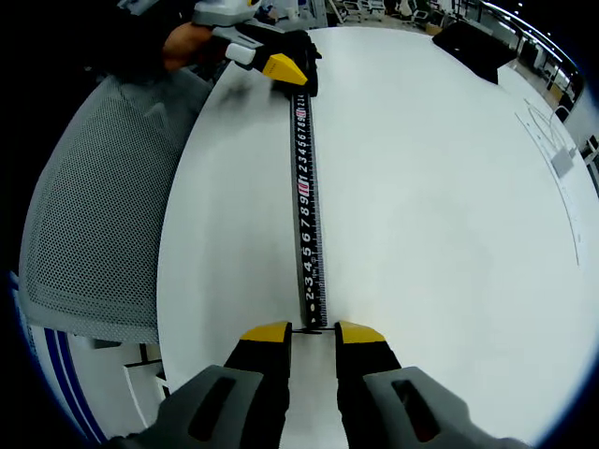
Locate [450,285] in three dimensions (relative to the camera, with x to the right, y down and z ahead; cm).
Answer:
(10.9, 4.3, 11.8)

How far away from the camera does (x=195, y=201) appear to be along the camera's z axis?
0.596 feet

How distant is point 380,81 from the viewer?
8.09 inches

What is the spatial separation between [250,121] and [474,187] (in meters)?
0.26

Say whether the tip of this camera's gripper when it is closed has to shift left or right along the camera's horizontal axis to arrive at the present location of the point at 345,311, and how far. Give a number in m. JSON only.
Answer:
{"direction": "right", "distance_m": 0.023}

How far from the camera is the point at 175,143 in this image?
0.744 ft

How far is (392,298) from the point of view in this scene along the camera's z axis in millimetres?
125

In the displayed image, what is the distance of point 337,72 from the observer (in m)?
0.23

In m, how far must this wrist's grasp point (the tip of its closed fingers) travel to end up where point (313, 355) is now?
0.03

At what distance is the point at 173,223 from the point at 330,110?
0.696 feet

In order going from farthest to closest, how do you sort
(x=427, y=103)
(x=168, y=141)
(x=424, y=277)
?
1. (x=168, y=141)
2. (x=427, y=103)
3. (x=424, y=277)

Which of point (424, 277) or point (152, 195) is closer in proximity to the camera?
point (424, 277)

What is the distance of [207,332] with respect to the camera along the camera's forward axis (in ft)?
0.45

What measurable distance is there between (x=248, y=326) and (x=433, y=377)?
0.15 m

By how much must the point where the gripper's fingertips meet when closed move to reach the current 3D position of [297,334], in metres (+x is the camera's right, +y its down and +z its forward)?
(-0.011, 0.012, 0.001)

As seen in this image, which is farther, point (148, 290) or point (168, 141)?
point (168, 141)

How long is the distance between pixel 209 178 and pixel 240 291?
0.406ft

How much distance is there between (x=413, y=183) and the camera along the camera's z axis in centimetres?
15.0

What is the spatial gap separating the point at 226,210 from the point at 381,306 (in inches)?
5.96

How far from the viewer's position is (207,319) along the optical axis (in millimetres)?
140

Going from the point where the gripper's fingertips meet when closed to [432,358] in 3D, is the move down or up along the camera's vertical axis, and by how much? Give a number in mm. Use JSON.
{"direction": "down", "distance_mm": 35}

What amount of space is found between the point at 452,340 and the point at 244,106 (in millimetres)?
345

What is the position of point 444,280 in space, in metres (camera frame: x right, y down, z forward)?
(0.104, 0.038, 0.121)

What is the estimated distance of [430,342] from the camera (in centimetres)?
10.8

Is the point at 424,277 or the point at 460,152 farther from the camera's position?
the point at 460,152

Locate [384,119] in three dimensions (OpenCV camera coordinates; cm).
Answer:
(8.3, -11.9, 17.9)

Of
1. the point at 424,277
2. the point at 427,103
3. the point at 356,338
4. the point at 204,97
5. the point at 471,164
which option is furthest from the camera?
the point at 204,97
